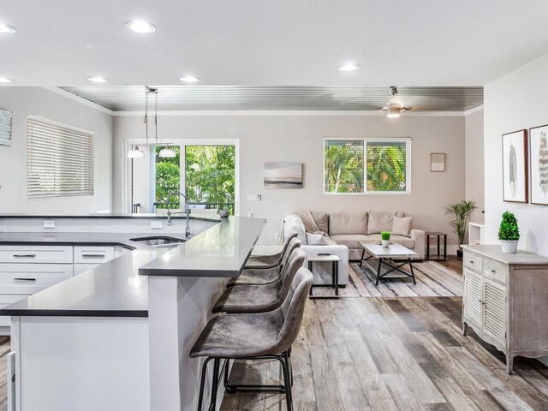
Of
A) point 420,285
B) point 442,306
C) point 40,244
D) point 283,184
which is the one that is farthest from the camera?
point 283,184

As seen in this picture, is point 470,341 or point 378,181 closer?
point 470,341

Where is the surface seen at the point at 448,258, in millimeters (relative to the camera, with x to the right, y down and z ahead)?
(3288, 994, 7051)

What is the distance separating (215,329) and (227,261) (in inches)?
15.4

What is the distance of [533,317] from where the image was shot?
272 cm

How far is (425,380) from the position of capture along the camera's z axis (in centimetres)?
259

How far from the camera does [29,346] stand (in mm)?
1541

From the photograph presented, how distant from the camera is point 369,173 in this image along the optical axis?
7.48m

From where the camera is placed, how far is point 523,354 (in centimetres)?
271

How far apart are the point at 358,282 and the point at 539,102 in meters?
3.12

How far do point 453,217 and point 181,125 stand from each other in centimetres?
567

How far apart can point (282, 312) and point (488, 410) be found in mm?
1455

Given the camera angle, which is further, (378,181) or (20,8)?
(378,181)

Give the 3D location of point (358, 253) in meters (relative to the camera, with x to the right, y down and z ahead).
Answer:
(1.50, 0.85, 6.66)

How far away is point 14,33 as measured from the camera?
240 cm

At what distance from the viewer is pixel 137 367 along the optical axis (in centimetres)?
155

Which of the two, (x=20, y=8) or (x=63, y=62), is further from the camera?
(x=63, y=62)

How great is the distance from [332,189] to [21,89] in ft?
17.2

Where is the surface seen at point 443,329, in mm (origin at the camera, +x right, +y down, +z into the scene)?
(1603, 1167, 3525)

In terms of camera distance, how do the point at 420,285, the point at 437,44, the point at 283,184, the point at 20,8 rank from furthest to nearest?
the point at 283,184
the point at 420,285
the point at 437,44
the point at 20,8

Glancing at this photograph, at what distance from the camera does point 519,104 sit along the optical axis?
3.18m

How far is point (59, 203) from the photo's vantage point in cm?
560

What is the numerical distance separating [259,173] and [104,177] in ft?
9.53
